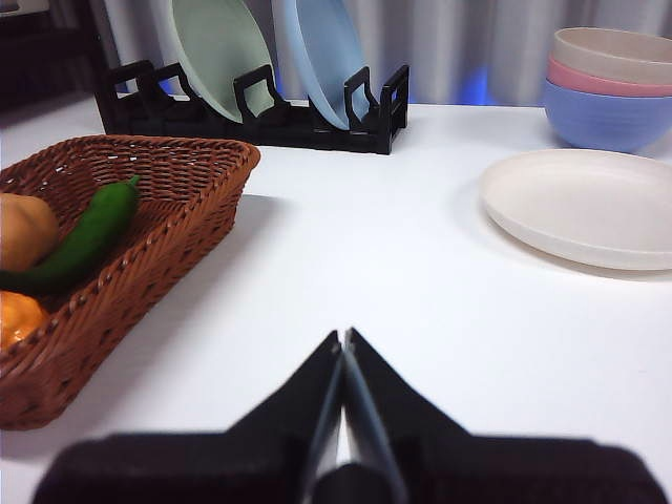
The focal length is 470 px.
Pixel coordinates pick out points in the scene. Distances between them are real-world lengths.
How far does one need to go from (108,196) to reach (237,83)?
0.924ft

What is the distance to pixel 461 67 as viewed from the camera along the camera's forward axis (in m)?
0.73

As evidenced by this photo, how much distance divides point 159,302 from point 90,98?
69.4 cm

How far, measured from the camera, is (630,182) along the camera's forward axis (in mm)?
451

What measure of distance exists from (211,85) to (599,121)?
0.44 meters

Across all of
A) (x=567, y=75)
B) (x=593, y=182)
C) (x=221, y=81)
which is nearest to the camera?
(x=593, y=182)

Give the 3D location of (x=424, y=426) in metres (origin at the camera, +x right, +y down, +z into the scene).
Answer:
(0.014, 0.030, 0.080)

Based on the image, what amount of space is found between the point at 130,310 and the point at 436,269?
8.33 inches

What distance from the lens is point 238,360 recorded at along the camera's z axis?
283 mm

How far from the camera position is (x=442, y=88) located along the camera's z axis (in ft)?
2.46

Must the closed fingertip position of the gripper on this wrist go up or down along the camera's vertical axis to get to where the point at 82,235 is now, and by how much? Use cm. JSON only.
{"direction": "up", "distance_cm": 4.0}

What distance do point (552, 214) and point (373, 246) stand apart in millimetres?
161

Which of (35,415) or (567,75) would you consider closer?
(35,415)

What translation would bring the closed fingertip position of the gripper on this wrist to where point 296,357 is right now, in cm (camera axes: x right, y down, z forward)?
(-3.0, 3.4, 16.0)

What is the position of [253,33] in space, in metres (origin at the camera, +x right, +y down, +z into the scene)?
(-0.130, -0.311, 0.679)

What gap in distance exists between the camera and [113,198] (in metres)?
0.36

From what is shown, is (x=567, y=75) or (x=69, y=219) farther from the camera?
(x=567, y=75)

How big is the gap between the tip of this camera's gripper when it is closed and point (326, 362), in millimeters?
19

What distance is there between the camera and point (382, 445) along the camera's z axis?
0.256 feet

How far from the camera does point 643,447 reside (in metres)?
0.22

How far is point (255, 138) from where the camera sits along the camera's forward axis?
610mm

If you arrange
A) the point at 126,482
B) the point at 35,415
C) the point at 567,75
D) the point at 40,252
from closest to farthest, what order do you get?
1. the point at 126,482
2. the point at 35,415
3. the point at 40,252
4. the point at 567,75

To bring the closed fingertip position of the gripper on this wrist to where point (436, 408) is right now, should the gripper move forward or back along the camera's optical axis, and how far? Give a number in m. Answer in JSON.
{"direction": "back", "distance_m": 0.035}

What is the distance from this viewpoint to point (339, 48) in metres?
0.63

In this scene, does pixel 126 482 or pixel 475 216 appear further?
pixel 475 216

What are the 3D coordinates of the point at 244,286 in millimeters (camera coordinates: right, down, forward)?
(-73, 26, 347)

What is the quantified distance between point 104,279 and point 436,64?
0.63m
